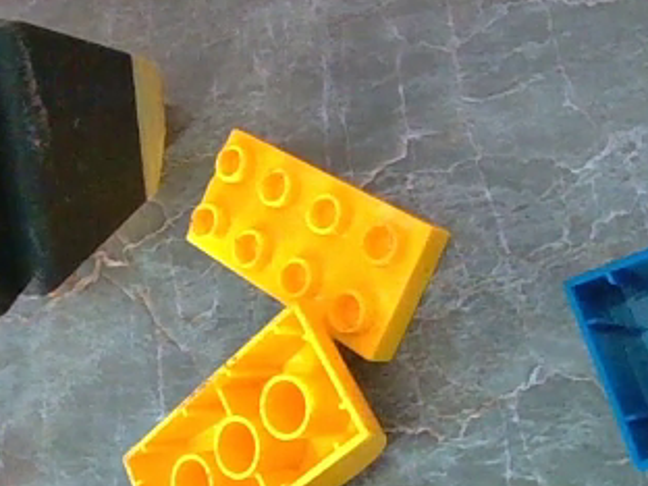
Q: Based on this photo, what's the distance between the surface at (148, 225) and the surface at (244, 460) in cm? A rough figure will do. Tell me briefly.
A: Estimated: 8 centimeters.
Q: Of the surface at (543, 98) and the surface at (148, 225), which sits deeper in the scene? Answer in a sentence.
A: The more distant is the surface at (148, 225).
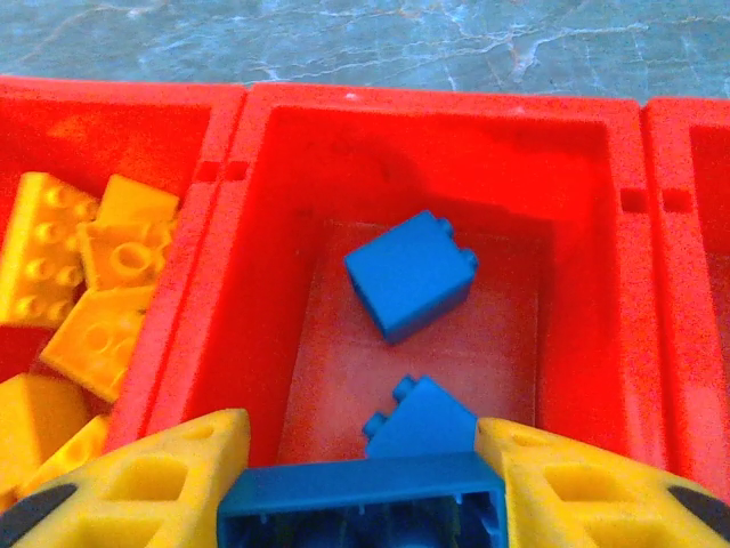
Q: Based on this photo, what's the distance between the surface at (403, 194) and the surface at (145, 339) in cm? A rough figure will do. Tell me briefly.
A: Estimated: 10 centimeters.
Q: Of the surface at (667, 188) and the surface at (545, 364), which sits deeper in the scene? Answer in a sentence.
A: The more distant is the surface at (545, 364).
